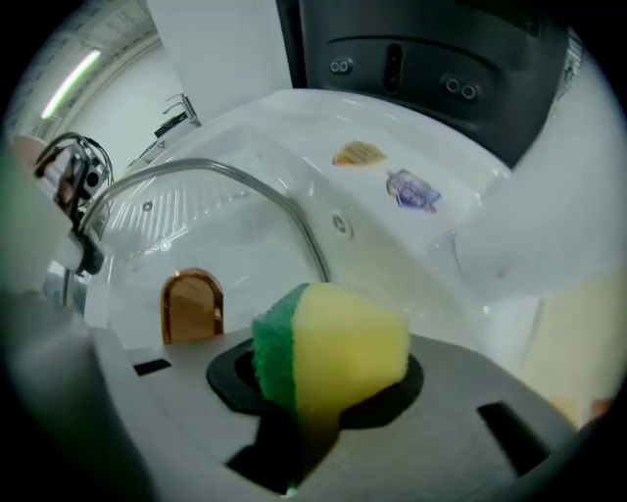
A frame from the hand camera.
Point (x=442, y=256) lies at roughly 6.6 cm from the camera.
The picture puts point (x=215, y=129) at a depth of 20.9 cm.
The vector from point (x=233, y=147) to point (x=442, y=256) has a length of 35.0 cm.
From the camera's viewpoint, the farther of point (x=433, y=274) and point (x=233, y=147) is point (x=233, y=147).
